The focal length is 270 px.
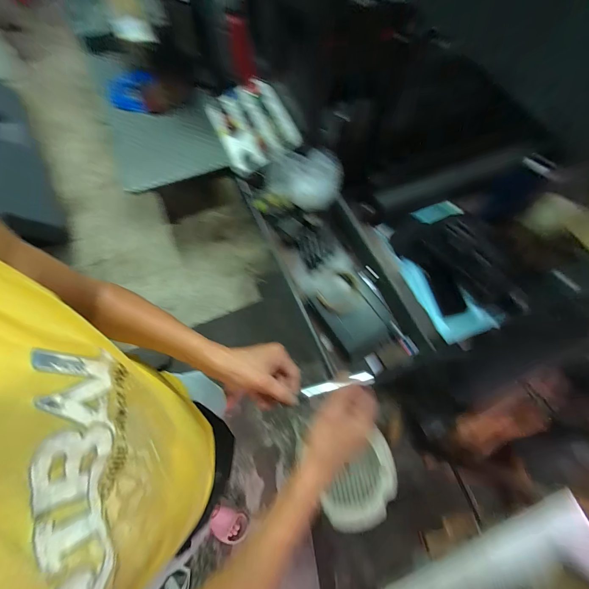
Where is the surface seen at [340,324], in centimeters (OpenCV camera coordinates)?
(8.5, 5.6, 50.5)

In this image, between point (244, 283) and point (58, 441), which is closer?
point (58, 441)

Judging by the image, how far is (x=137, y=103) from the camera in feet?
4.752

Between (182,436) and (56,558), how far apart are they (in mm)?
206

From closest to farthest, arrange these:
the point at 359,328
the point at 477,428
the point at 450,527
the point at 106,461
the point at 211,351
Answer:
the point at 106,461, the point at 211,351, the point at 359,328, the point at 450,527, the point at 477,428

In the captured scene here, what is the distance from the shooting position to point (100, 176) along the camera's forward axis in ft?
5.541

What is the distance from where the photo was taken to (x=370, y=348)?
0.513 metres

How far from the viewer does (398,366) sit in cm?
136.6

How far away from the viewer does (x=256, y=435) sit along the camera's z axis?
1.273 meters

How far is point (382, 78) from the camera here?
2.130ft

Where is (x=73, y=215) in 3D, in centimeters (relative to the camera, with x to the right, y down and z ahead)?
(-142.5, -50.8, 173.8)

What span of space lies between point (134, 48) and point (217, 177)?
30.84 inches

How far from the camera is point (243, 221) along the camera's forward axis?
63.90 inches

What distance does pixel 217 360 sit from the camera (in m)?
0.371

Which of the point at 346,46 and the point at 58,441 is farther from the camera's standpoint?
the point at 346,46

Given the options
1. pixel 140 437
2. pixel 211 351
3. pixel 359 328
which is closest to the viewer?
pixel 140 437

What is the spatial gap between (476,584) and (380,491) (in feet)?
1.127

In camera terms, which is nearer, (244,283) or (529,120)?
(529,120)

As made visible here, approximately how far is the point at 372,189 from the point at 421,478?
1.218m

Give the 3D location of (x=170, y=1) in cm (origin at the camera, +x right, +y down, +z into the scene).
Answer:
(-51.2, -120.8, 110.7)

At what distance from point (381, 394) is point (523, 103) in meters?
1.223

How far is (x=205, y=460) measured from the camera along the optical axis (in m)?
0.431

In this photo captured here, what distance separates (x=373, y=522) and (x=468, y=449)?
583 mm
